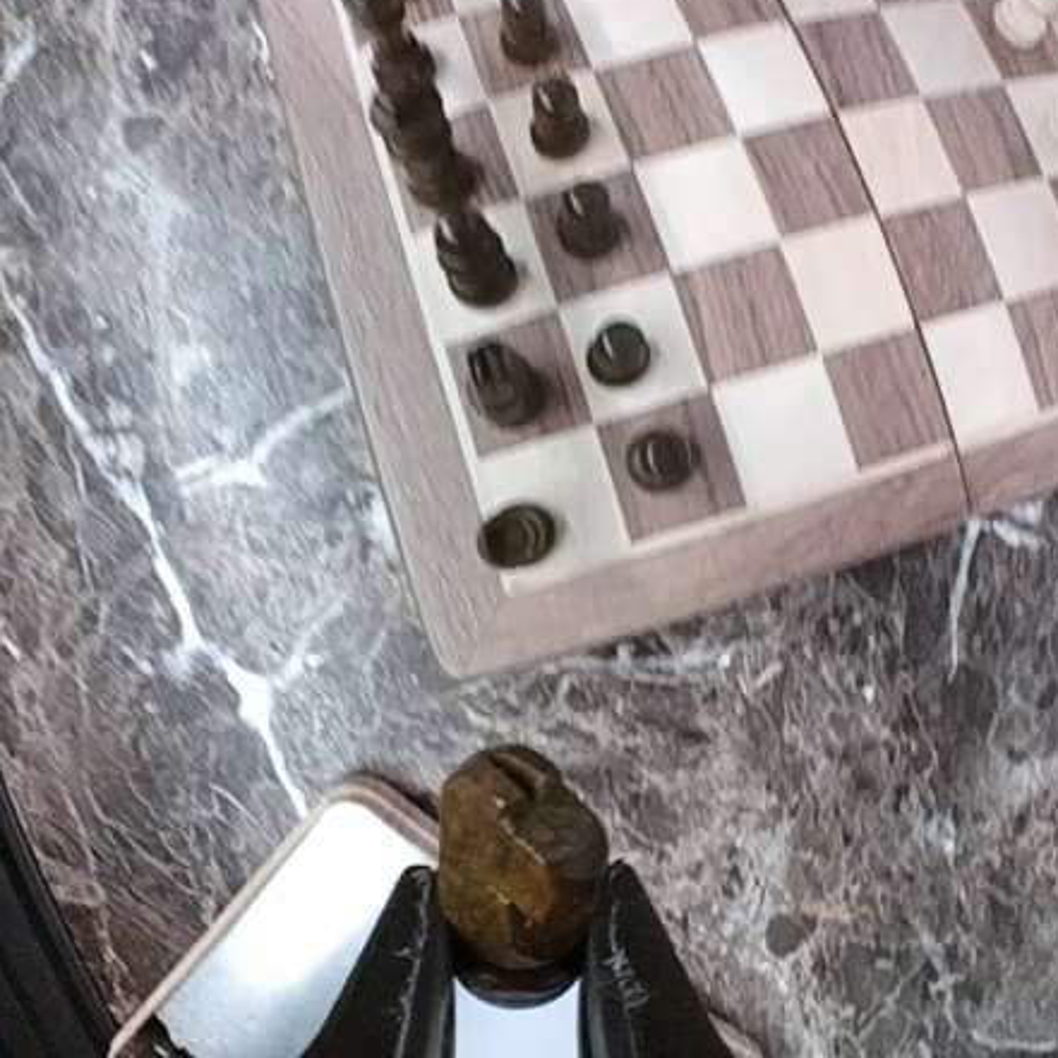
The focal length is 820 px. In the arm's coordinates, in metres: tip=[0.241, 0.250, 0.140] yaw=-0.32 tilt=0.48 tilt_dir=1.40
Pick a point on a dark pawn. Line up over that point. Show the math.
Dark pawn: at (560, 128)
Spot straight below the gripper: (515, 901)
Offset right in the image ≈ 0.003 m
Offset up in the image ≈ 0.142 m
Image right, in the arm's axes = (cos(yaw), sin(yaw)) = (cos(-0.32), sin(-0.32)) = (0.949, -0.315)
Image up, in the arm's axes = (-sin(yaw), cos(yaw)) = (0.315, 0.949)
Move = offset right × image right + offset up × image up = 0.003 × (0.949, -0.315) + 0.142 × (0.315, 0.949) = (0.048, 0.134) m
Goal = tip + move = (0.241, 0.250) + (0.048, 0.134) = (0.289, 0.384) m
Distance to move = √(0.048² + 0.134²) = 0.142 m
Lined up before the move (within 0.02 m)? 0.142 ≥ 0.02, so no
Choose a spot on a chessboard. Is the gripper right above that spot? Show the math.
Chessboard: at (857, 267)
Spot straight below the gripper: (515, 901)
Offset right in the image ≈ 0.079 m
Offset up in the image ≈ 0.111 m
Image right, in the arm's axes = (cos(yaw), sin(yaw)) = (cos(-0.32), sin(-0.32)) = (0.949, -0.315)
Image up, in the arm's axes = (-sin(yaw), cos(yaw)) = (0.315, 0.949)
Move = offset right × image right + offset up × image up = 0.079 × (0.949, -0.315) + 0.111 × (0.315, 0.949) = (0.110, 0.080) m
Goal = tip + move = (0.241, 0.250) + (0.110, 0.080) = (0.351, 0.330) m
Distance to move = √(0.110² + 0.080²) = 0.136 m
Lined up (within 0.02 m)? 0.136 ≥ 0.02, so no
